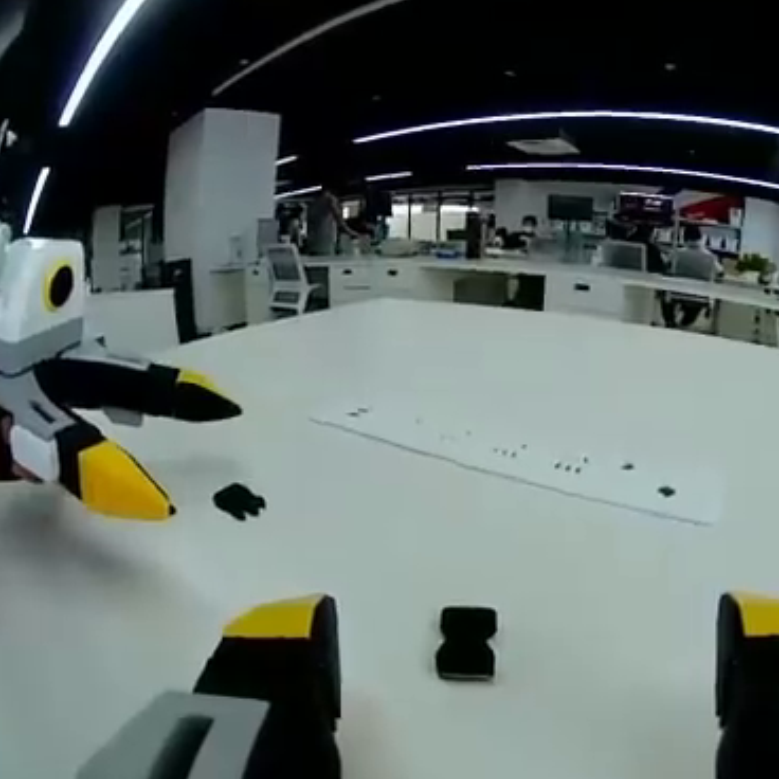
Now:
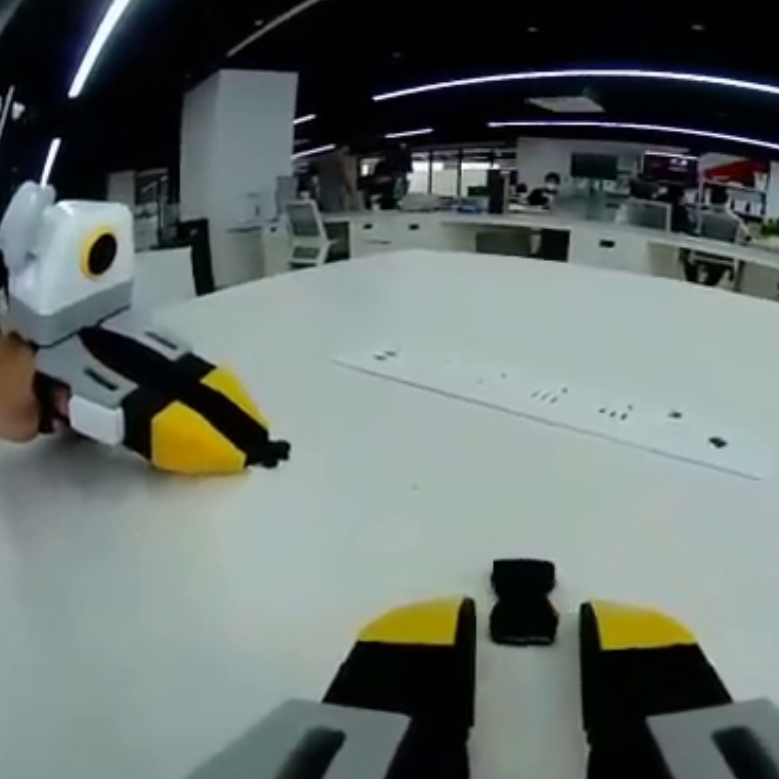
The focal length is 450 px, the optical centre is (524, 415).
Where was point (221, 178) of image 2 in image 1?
[204, 218]
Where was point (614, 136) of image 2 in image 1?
[590, 177]
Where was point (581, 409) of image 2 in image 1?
[538, 463]
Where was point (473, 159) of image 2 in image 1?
[452, 202]
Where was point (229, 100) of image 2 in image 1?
[214, 140]
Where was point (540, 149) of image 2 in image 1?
[518, 191]
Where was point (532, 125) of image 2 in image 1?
[509, 168]
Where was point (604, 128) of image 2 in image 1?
[579, 169]
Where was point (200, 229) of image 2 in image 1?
[183, 270]
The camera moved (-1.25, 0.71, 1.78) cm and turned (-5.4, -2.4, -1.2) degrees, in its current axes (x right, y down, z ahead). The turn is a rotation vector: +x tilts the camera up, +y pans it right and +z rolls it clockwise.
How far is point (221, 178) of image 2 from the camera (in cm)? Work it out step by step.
In image 1: (204, 218)
Lens distortion: too large to triangulate
Estimated depth ~ 302.6 cm
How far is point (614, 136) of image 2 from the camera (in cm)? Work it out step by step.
In image 1: (590, 177)
Lens distortion: too large to triangulate
Estimated depth ~ 447.5 cm
